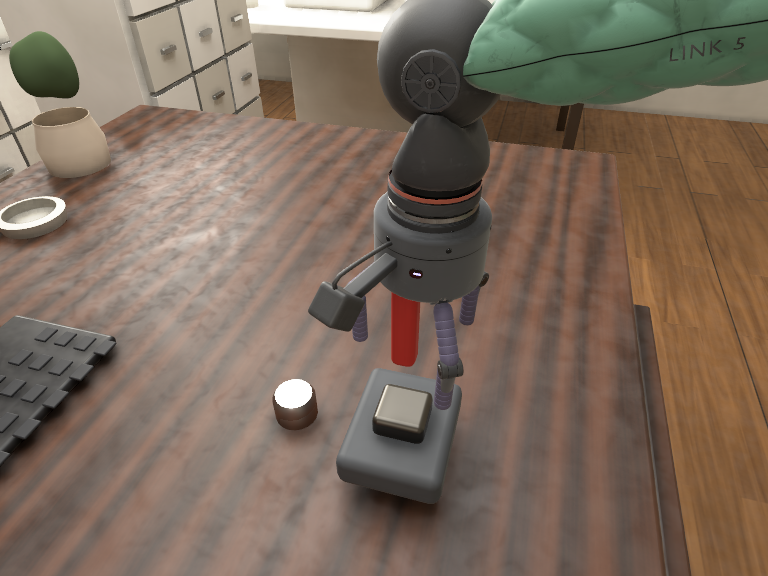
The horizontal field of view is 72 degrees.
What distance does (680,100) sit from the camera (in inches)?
137.42

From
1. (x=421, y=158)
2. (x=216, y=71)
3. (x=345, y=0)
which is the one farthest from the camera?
(x=345, y=0)

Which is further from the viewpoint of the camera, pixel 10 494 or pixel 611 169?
pixel 611 169

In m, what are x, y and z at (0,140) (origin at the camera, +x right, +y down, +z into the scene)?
(-1.565, -0.602, 2.158)

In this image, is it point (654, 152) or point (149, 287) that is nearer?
point (149, 287)

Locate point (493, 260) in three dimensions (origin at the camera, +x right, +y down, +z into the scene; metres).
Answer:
(0.201, -0.050, 0.970)

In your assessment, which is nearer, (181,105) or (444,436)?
(444,436)

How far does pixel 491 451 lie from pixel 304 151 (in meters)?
0.939

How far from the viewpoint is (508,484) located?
62.2cm

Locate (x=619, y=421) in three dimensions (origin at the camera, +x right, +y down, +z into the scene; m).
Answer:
(0.308, 0.174, 0.691)

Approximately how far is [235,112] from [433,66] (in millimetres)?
2260

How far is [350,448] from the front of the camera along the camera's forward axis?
58.5cm

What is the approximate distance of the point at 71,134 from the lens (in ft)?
3.915

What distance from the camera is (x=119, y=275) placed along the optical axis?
94.5 centimetres

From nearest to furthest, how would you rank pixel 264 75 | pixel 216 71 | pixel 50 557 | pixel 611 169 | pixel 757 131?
pixel 50 557, pixel 611 169, pixel 216 71, pixel 757 131, pixel 264 75

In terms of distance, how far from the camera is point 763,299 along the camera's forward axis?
2074 millimetres

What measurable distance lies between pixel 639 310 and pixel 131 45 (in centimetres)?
168.4

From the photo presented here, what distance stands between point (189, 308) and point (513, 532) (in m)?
0.596

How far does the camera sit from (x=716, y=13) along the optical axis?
23.2 centimetres

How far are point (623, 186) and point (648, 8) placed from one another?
2833 millimetres

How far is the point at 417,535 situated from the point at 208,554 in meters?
0.224

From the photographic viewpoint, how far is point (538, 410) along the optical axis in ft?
2.315

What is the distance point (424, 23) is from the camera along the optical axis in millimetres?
271
